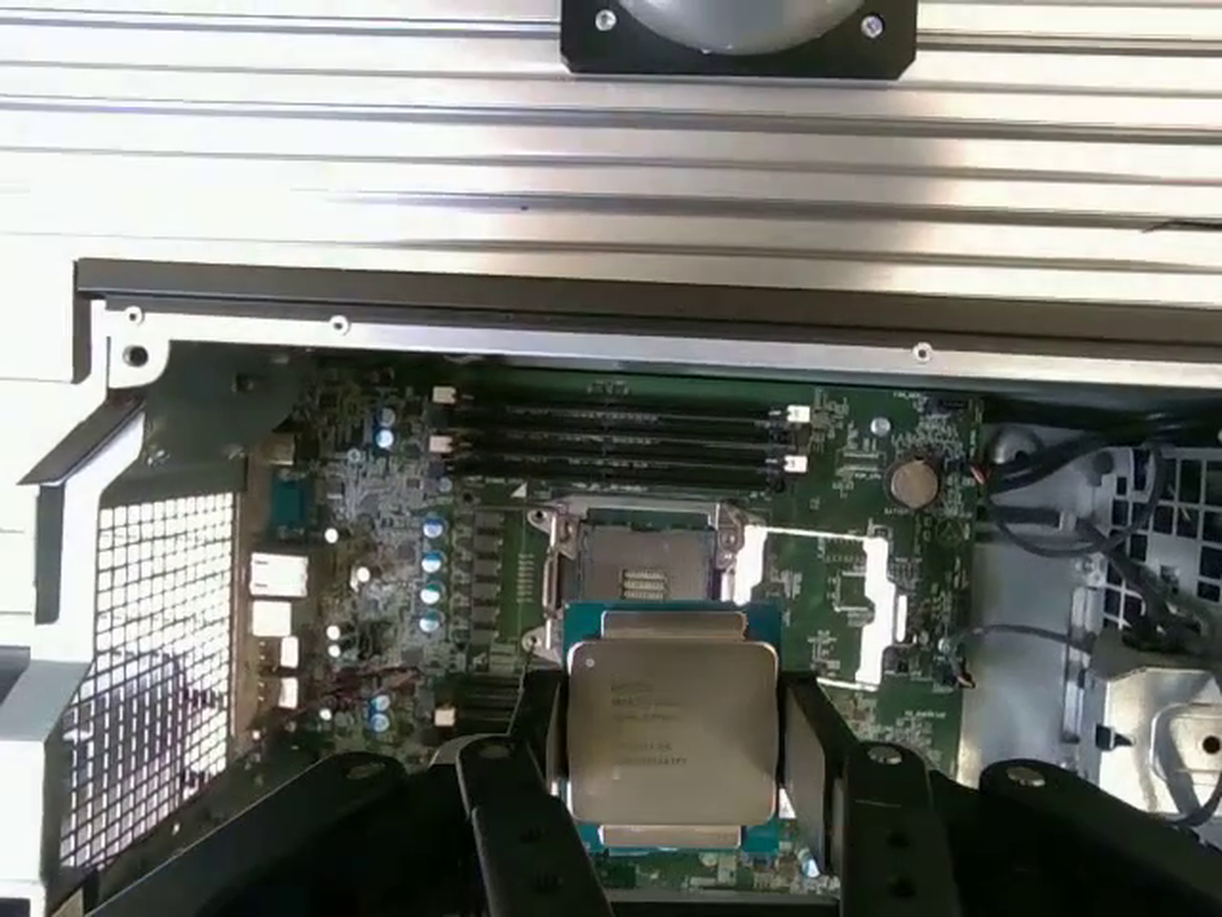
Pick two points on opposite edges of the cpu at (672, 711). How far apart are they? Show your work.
Physical size ≈ 4.8 cm
Edges: (671, 848), (673, 613)
Size in the image = √((673 − 671)² + (848 − 613)²) = 235 px
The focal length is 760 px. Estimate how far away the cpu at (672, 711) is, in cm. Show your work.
Depth = focal length × physical size / size in the image = 760 × 4.8 / 235 = 15.5 cm
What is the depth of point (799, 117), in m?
0.165
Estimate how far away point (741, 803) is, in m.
0.154
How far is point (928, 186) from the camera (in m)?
0.165
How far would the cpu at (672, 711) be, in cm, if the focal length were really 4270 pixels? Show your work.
Depth = focal length × physical size / size in the image = 4270 × 4.8 / 235 = 87.2 cm
